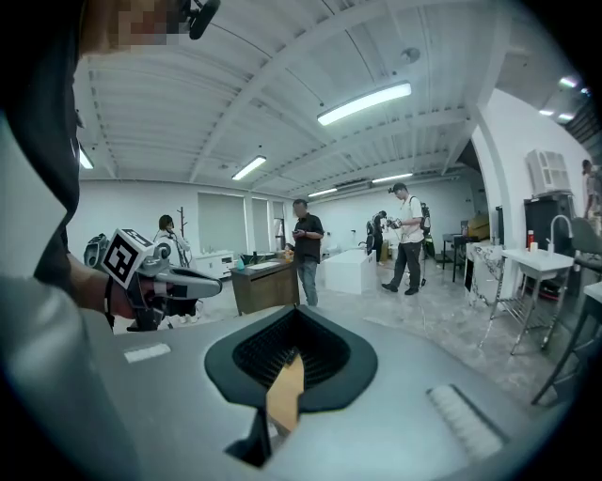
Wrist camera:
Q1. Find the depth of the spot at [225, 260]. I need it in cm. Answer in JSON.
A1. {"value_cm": 351.0}

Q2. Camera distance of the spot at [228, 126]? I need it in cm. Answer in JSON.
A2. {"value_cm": 154.6}

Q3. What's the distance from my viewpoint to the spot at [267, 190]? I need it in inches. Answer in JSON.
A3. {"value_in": 194.3}

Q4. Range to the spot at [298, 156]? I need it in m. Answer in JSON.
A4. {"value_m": 3.002}

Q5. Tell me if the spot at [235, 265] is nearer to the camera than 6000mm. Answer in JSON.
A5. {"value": true}

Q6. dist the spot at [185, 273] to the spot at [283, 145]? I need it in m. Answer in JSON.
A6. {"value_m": 2.959}

